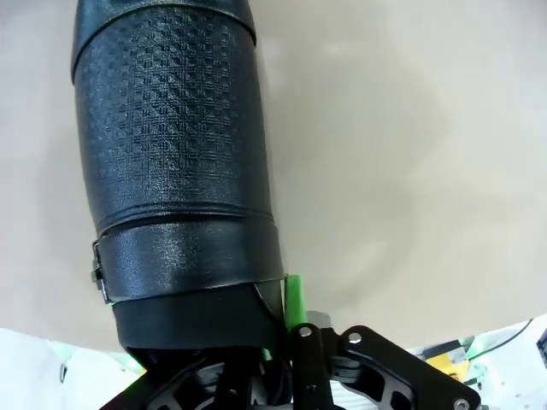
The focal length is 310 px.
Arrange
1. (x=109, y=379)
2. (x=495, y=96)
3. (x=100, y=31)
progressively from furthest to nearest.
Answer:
(x=109, y=379) > (x=495, y=96) > (x=100, y=31)

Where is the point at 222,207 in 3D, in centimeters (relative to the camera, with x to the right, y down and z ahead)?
(-1.7, -0.1, 9.7)

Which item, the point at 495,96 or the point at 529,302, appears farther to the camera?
the point at 529,302

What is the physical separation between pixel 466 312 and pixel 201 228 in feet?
0.836

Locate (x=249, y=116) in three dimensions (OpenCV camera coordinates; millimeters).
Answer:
(-9, -33, 105)

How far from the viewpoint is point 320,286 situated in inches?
8.31

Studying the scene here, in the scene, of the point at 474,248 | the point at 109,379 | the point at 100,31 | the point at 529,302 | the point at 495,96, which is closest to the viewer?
the point at 100,31

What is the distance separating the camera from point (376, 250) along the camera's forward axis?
19.6 cm

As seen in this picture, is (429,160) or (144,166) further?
(429,160)

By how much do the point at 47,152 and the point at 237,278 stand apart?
159 millimetres

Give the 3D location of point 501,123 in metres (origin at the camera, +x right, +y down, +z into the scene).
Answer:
(0.140, -0.054, 0.153)

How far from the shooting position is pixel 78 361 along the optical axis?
43.2cm

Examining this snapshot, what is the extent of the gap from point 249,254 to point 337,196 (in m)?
0.091

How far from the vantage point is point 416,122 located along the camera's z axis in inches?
6.11

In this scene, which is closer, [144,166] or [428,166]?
[144,166]

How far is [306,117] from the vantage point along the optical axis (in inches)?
6.10

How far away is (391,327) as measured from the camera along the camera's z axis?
23.6 cm

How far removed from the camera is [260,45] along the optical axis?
13.7 centimetres

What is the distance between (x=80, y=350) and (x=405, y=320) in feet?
1.761

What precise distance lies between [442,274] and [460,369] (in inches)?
14.42

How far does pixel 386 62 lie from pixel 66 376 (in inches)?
25.05

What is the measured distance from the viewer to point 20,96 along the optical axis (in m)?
0.139

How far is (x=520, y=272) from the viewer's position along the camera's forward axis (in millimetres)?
214
